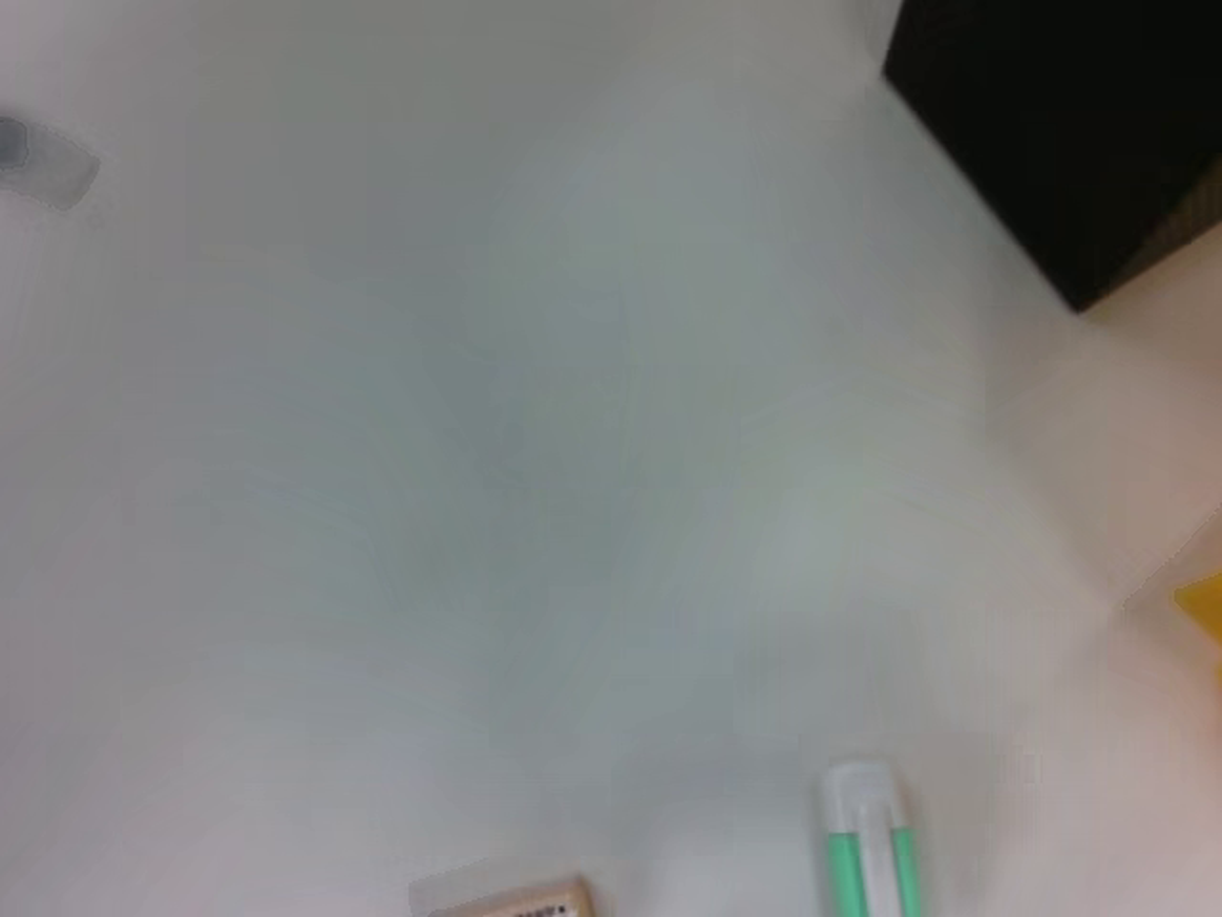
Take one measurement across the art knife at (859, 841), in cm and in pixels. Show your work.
Actual size ≈ 1.5 cm
Edge pixels: (828, 845), (911, 836)
Size in pixels = √((911 − 828)² + (845 − 836)²) = 83 px
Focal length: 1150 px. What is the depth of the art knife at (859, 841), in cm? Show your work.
Depth = focal length × actual size ÷ size in pixels = 1150 × 1.5 ÷ 83 = 20.8 cm
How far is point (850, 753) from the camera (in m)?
0.223
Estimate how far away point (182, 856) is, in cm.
22.1
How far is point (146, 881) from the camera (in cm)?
22.1
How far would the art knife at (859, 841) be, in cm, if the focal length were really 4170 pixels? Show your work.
Depth = focal length × actual size ÷ size in pixels = 4170 × 1.5 ÷ 83 = 75.4 cm
